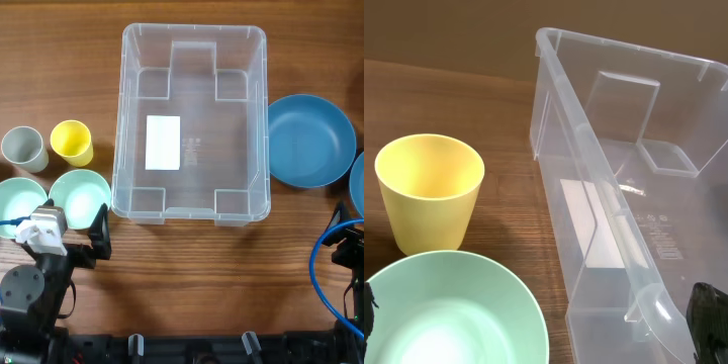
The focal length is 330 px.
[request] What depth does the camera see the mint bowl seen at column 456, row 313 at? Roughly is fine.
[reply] about 9 inches
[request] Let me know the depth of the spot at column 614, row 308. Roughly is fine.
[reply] about 7 inches
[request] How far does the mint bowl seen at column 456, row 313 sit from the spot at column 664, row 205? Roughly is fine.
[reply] about 11 inches
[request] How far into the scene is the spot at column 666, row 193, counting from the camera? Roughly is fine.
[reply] about 17 inches
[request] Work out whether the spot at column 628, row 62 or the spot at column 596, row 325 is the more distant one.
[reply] the spot at column 628, row 62
